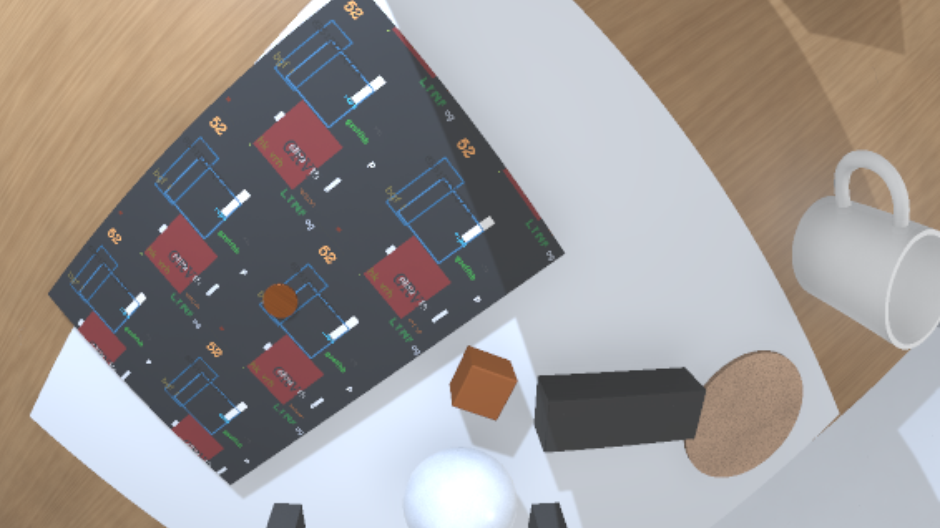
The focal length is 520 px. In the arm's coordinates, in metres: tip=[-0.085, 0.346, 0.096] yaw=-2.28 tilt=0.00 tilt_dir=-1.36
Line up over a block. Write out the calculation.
Block: at (482, 382)
Where the gripper would land: (416, 353)
Error right in the image ≈ 0.034 m
Error up in the image ≈ -0.010 m
Image right, in the arm's axes = (cos(yaw), sin(yaw)) = (cos(-2.28), sin(-2.28)) = (-0.651, -0.759)
Image up, in the arm's axes = (-sin(yaw), cos(yaw)) = (0.759, -0.651)
Move = error right × image right + error up × image up = 0.034 × (-0.651, -0.759) + (-0.010) × (0.759, -0.651) = (-0.030, -0.019) m
Goal = tip + move = (-0.085, 0.346) + (-0.030, -0.019) = (-0.115, 0.327) m
Length of the move = √((-0.030)² + (-0.019)²) = 0.036 m
Already lined up (within 0.02 m)? 0.036 ≥ 0.02, so no
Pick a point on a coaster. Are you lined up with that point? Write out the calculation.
Coaster: at (746, 414)
Where the gripper would land: (416, 353)
Error right in the image ≈ 0.226 m
Error up in the image ≈ -0.051 m
Image right, in the arm's axes = (cos(yaw), sin(yaw)) = (cos(-2.28), sin(-2.28)) = (-0.651, -0.759)
Image up, in the arm's axes = (-sin(yaw), cos(yaw)) = (0.759, -0.651)
Move = error right × image right + error up × image up = 0.226 × (-0.651, -0.759) + (-0.051) × (0.759, -0.651) = (-0.186, -0.138) m
Goal = tip + move = (-0.085, 0.346) + (-0.186, -0.138) = (-0.271, 0.208) m
Length of the move = √((-0.186)² + (-0.138)²) = 0.232 m
Lined up (within 0.02 m)? 0.232 ≥ 0.02, so no
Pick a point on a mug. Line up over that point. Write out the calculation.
Mug: at (869, 254)
Where the gripper would land: (416, 353)
Error right in the image ≈ 0.237 m
Error up in the image ≈ 0.079 m
Image right, in the arm's axes = (cos(yaw), sin(yaw)) = (cos(-2.28), sin(-2.28)) = (-0.651, -0.759)
Image up, in the arm's axes = (-sin(yaw), cos(yaw)) = (0.759, -0.651)
Move = error right × image right + error up × image up = 0.237 × (-0.651, -0.759) + 0.079 × (0.759, -0.651) = (-0.094, -0.231) m
Goal = tip + move = (-0.085, 0.346) + (-0.094, -0.231) = (-0.179, 0.115) m
Length of the move = √((-0.094)² + (-0.231)²) = 0.249 m
Already lined up (within 0.02 m)? 0.249 ≥ 0.02, so no
